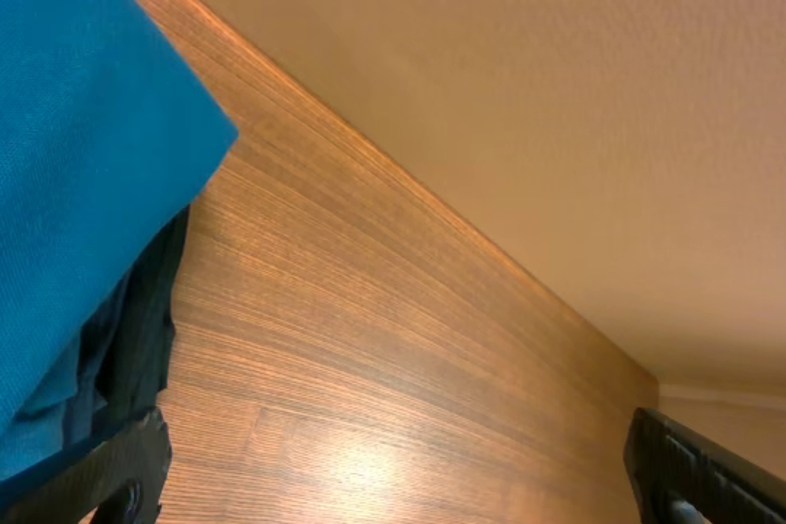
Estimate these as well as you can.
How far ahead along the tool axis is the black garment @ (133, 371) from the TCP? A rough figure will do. That'd be 14 cm.
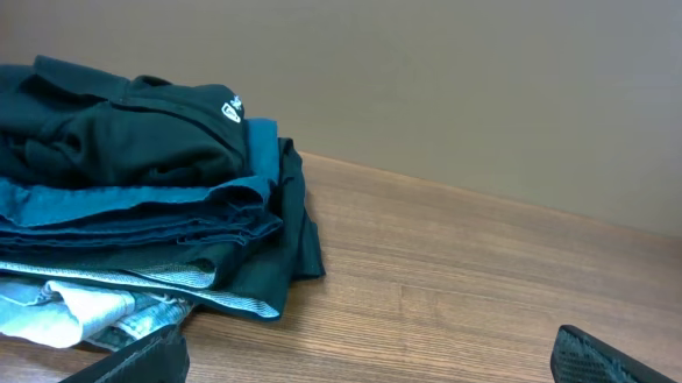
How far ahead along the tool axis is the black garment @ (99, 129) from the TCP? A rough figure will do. That'd be 19 cm.
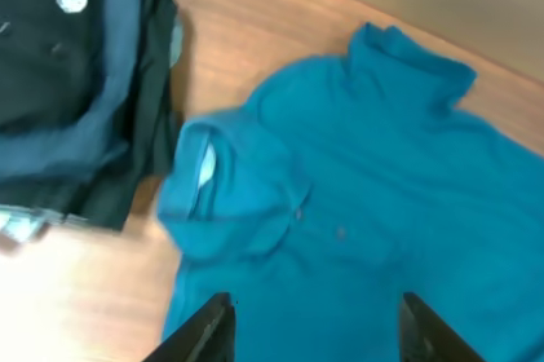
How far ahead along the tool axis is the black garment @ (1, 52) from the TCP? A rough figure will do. That'd be 27 cm.
